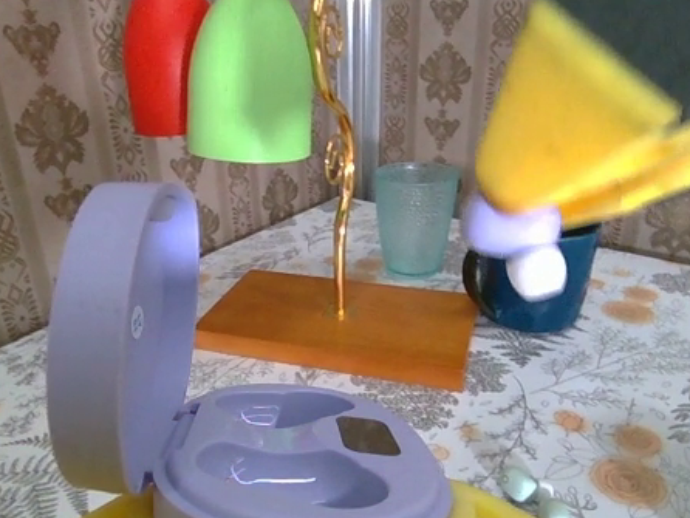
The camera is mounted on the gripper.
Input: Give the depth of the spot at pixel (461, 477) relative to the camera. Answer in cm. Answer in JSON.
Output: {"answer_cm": 34.5}
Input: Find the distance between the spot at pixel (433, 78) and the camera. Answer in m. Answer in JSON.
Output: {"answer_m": 0.774}
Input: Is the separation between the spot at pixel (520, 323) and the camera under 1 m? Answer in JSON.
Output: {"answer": true}
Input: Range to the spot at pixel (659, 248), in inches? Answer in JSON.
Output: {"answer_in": 26.9}
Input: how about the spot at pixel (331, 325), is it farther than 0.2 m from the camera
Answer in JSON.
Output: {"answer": true}
